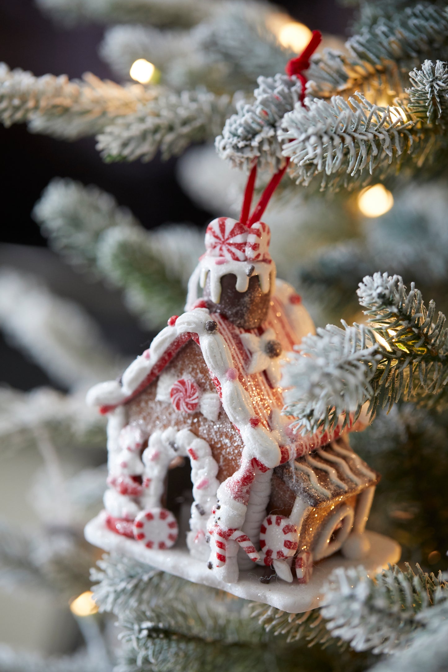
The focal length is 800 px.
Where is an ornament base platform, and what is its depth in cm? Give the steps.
Pixel: (248, 578)
Opposite edges: (87, 538), (393, 562)
Span in the image = √((393 - 87)² + (562 - 538)²) = 307 px
Physical span ≈ 8.4 cm
Distance = focal length · physical span / span in the image = 800 · 8.4 / 307 = 21.9 cm
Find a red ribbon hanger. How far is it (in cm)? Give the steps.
Pixel: (277, 177)
Opposite edges: (248, 226), (315, 30)
Span in the image = √((315 - 248)² + (226 - 30)²) = 207 px
Physical span ≈ 5.8 cm
Distance = focal length · physical span / span in the image = 800 · 5.8 / 207 = 22.4 cm
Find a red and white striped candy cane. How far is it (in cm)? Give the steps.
Pixel: (231, 536)
Opposite edges: (210, 536), (259, 556)
Span in the image = √((259 - 210)² + (556 - 536)²) = 53 px
Physical span ≈ 1.4 cm
Distance = focal length · physical span / span in the image = 800 · 1.4 / 53 = 21.1 cm
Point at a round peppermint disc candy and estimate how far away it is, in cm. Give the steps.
Pixel: (278, 538)
Opposite edges: (271, 564), (279, 515)
Span in the image = √((279 - 271)² + (564 - 515)²) = 50 px
Physical span ≈ 1.3 cm
Distance = focal length · physical span / span in the image = 800 · 1.3 / 50 = 20.8 cm
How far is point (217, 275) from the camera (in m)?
0.217
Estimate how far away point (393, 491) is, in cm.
25.9
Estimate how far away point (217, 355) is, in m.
0.210
